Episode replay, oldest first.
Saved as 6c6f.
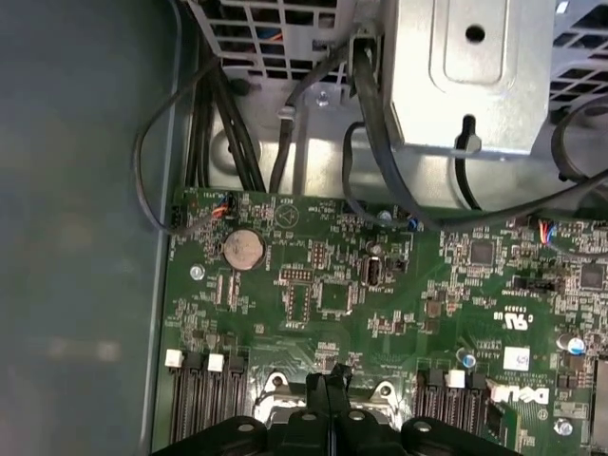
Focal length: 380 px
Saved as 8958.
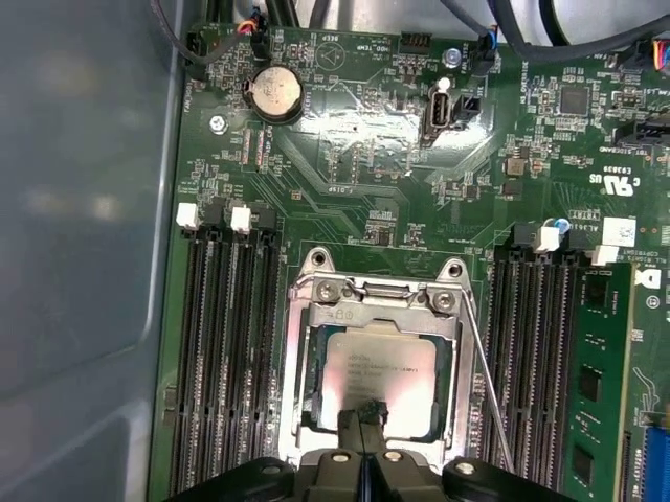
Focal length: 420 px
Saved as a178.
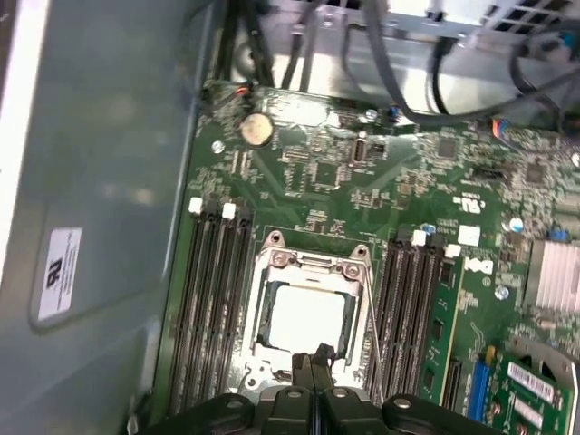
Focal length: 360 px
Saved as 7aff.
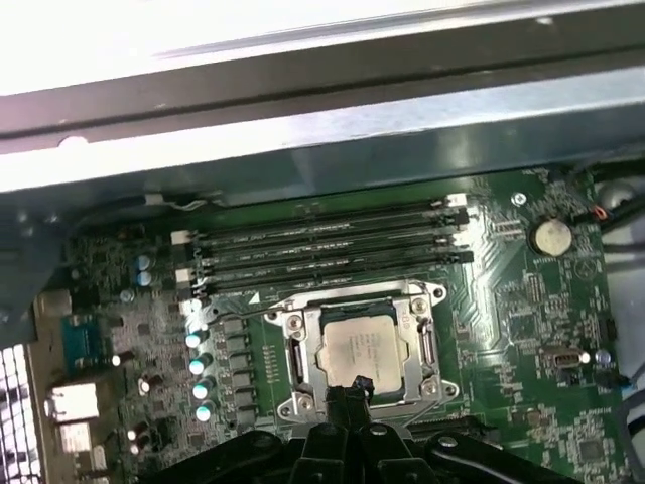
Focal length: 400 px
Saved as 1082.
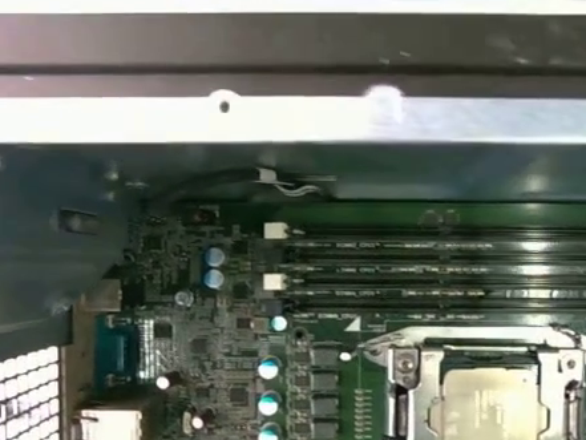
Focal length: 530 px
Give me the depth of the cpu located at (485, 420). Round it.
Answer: 0.21 m
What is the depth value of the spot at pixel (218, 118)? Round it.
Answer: 0.08 m
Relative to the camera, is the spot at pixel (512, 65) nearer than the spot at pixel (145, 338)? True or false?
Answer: true
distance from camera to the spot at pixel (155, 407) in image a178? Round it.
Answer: 0.23 m
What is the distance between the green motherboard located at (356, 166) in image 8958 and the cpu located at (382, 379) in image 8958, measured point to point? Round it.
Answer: 0.09 m
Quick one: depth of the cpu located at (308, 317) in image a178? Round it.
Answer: 0.22 m
